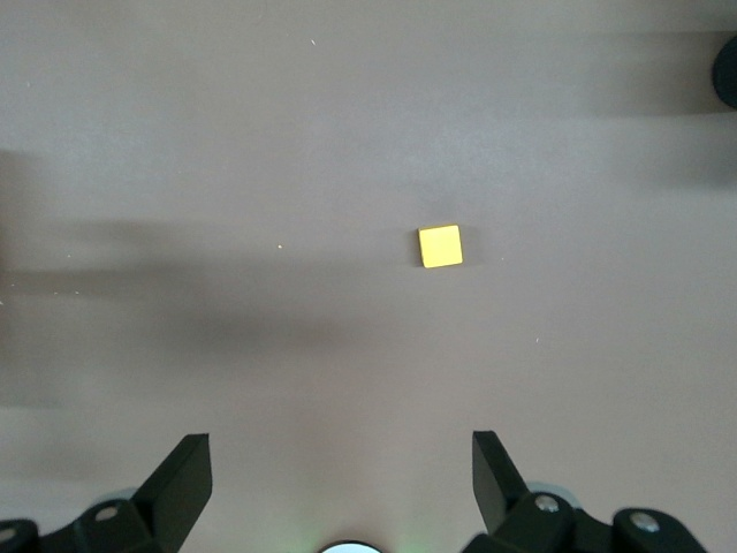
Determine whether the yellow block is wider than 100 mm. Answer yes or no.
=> No
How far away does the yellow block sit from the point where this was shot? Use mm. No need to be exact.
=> 572 mm
